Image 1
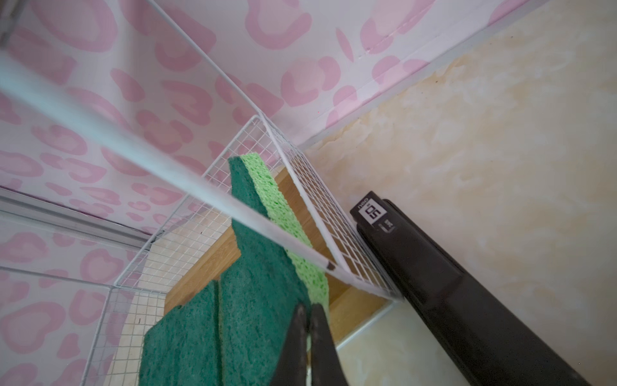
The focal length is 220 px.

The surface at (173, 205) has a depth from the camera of 44.9cm.
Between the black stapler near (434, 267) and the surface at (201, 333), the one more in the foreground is the black stapler near (434, 267).
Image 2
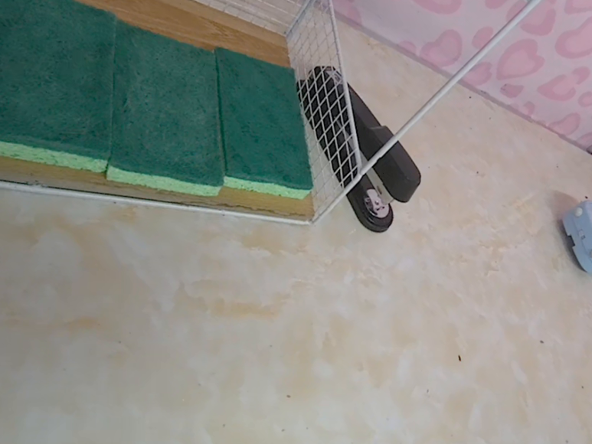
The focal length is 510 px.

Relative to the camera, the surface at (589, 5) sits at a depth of 61.7cm.
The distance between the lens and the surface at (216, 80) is 42.1cm.
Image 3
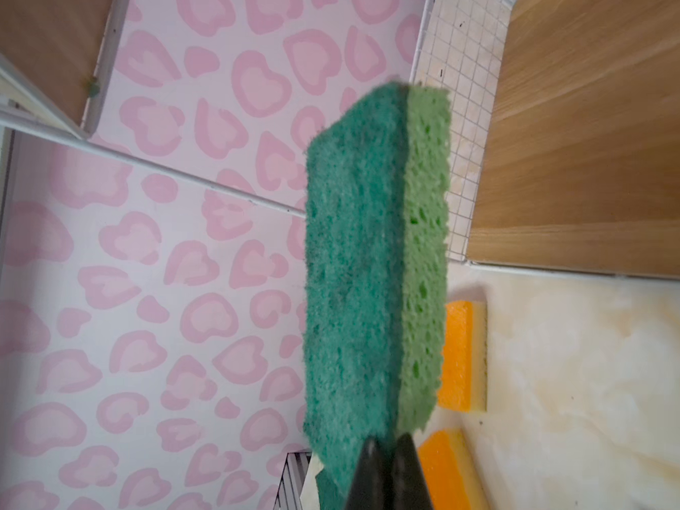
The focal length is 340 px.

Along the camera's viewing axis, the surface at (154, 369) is 49.7cm out.
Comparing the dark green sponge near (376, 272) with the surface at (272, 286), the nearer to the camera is the dark green sponge near (376, 272).
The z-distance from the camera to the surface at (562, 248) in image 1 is 11.8cm.
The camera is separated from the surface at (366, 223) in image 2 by 46.9cm.
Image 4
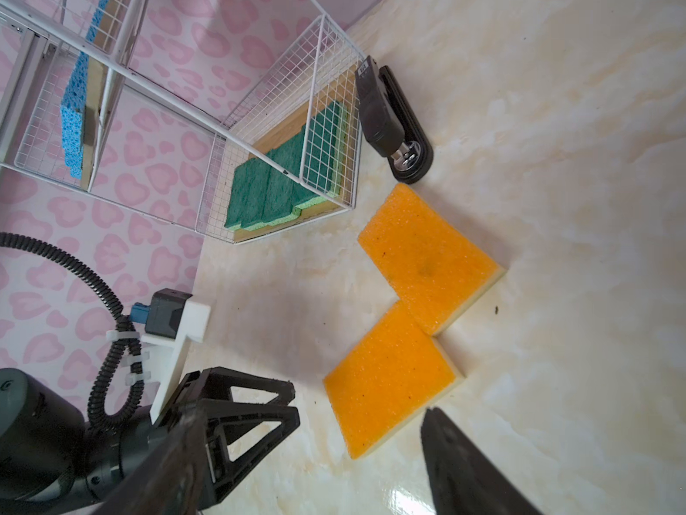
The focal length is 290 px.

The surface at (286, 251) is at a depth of 42.4cm.
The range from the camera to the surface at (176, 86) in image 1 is 26.0cm.
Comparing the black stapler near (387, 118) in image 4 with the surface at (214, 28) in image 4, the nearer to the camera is the black stapler near (387, 118) in image 4.
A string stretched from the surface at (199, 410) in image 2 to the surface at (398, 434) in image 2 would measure 15.2cm.
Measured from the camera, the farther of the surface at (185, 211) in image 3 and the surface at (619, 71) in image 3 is the surface at (185, 211) in image 3.
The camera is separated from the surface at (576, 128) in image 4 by 21.6cm.
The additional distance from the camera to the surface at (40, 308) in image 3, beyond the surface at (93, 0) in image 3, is 29.9cm.
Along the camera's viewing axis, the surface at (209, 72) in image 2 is 41.9cm out.
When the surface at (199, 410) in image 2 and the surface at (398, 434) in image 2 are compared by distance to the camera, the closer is the surface at (199, 410) in image 2.
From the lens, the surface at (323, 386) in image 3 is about 12.4cm away.
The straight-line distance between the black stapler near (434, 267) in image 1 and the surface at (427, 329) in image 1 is 5.8cm.
